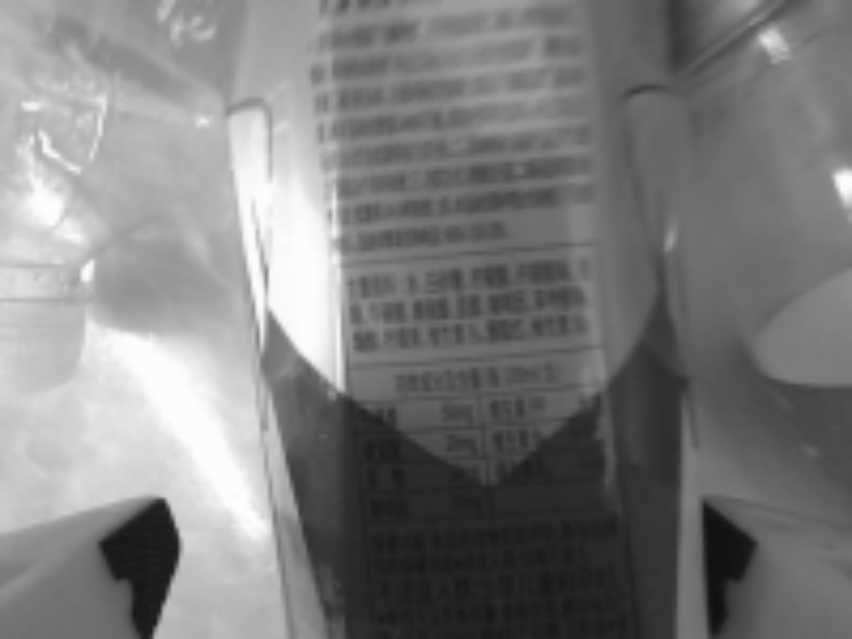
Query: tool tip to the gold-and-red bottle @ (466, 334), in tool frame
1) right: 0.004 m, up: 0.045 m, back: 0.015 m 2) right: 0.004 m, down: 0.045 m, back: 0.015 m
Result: 1
